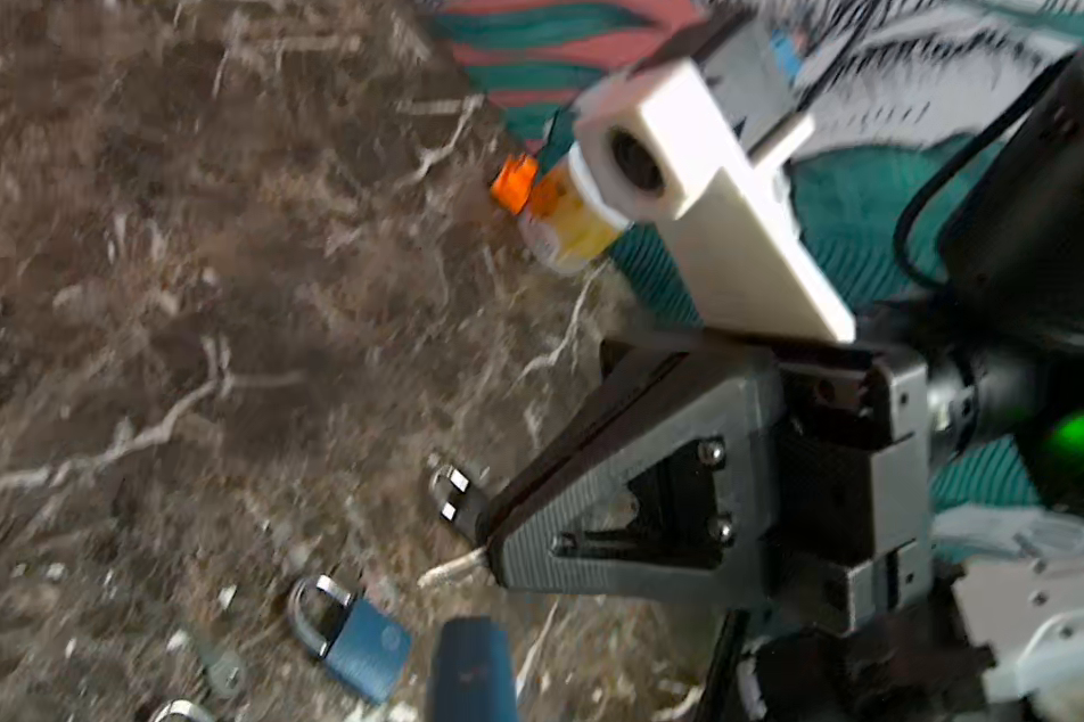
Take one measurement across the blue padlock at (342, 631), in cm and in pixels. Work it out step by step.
Actual size ≈ 6.3 cm
Edge pixels: (291, 592), (399, 676)
Size in the image = √((399 - 291)² + (676 - 592)²) = 137 px
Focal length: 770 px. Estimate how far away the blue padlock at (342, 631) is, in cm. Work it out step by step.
Depth = focal length · actual size / size in the image = 770 · 6.3 / 137 = 35.4 cm
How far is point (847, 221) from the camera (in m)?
0.66
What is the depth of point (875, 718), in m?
0.43
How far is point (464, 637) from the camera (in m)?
0.11
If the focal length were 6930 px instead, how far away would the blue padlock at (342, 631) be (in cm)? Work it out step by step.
Depth = focal length · actual size / size in the image = 6930 · 6.3 / 137 = 318.7 cm
